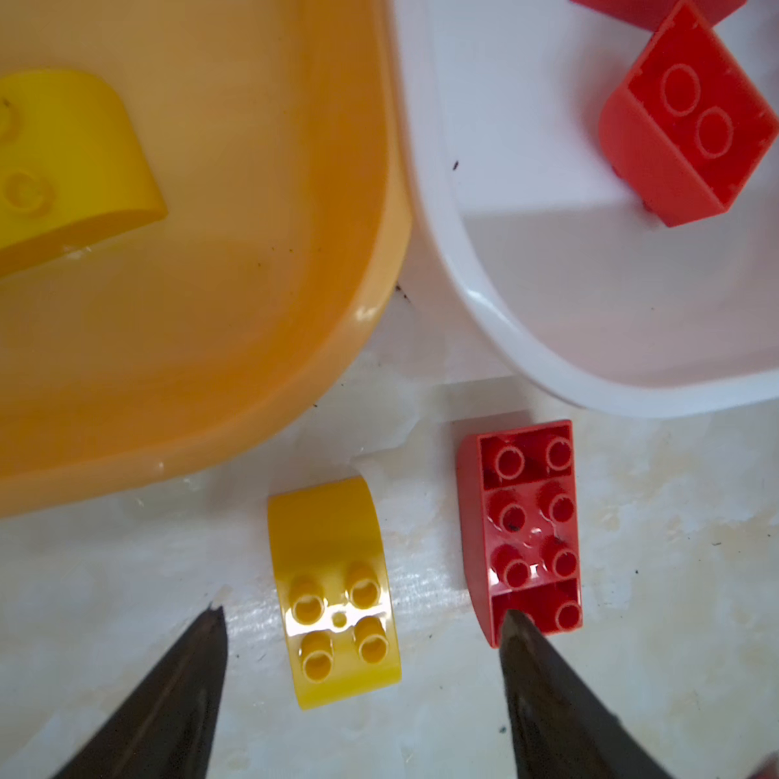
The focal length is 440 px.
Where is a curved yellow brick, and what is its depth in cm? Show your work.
Pixel: (333, 593)
Edge pixels: (279, 602), (389, 583)
Size in the image = √((389 − 279)² + (602 − 583)²) = 112 px
Physical size ≈ 3.2 cm
Distance from the camera = focal length × physical size / size in the image = 440 × 3.2 / 112 = 12.6 cm
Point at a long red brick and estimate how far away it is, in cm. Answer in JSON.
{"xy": [525, 526], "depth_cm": 13.4}
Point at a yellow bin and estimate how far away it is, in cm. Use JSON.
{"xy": [153, 377], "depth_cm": 12.5}
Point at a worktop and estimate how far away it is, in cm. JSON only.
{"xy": [760, 607], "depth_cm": 17.6}
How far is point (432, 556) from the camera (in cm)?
15.0
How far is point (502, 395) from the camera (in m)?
0.15
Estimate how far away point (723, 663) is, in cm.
17.5
